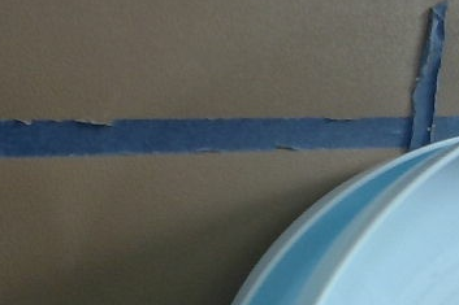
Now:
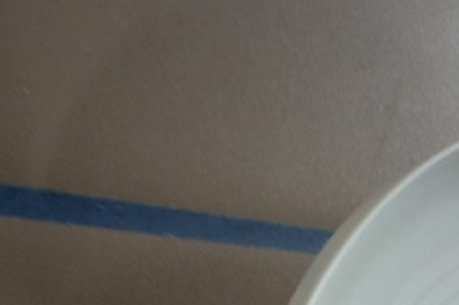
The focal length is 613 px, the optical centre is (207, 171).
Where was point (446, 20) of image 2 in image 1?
out of view
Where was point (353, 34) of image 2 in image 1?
out of view
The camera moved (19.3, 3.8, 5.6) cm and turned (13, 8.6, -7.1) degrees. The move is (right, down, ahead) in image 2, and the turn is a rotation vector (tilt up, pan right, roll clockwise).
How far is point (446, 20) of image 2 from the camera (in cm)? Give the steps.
Same point in image 1: out of view, so can't triangulate
Depth by eye ≈ 27.9 cm
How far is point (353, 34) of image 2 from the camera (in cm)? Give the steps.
Same point in image 1: out of view, so can't triangulate
Depth by eye ≈ 25.6 cm
